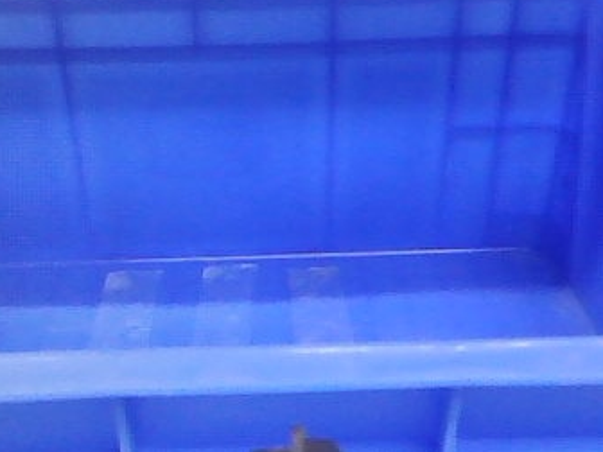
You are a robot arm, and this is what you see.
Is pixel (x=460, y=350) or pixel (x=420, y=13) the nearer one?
pixel (x=460, y=350)
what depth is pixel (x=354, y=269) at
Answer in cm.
about 47.8 cm
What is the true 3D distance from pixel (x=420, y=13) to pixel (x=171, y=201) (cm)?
about 16.1 cm
